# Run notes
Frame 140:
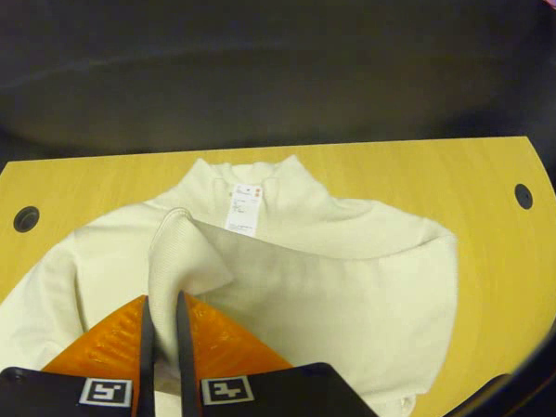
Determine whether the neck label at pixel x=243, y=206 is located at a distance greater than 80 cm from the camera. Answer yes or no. No
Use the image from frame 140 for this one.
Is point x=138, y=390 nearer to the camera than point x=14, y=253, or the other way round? Point x=138, y=390
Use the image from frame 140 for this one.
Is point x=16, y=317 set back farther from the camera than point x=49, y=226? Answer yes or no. No
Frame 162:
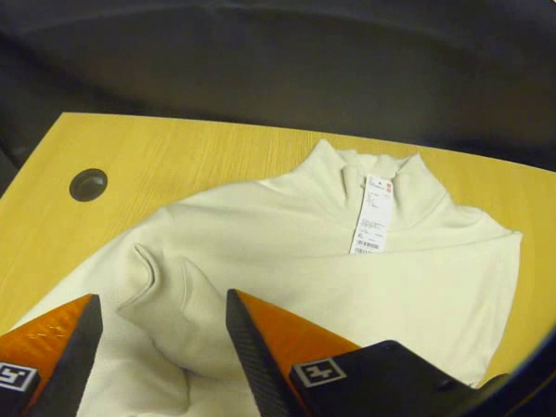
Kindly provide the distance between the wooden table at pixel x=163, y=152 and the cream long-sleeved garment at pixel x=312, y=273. 26.3 cm
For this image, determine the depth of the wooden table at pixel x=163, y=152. 37.7 cm
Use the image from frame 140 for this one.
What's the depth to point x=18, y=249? 32.9 cm
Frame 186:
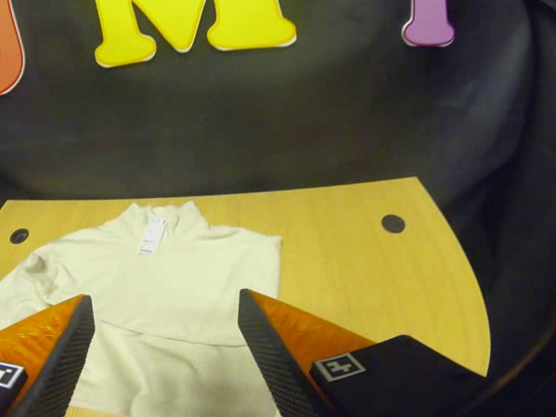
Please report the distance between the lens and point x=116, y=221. 58.8 cm
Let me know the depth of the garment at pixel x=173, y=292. 47.9 cm
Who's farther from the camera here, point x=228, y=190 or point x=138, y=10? Point x=228, y=190
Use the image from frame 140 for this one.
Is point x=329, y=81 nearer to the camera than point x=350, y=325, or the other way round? Point x=350, y=325
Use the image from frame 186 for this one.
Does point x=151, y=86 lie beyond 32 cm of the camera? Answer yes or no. Yes
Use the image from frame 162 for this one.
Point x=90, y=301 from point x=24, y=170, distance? 38.4 cm
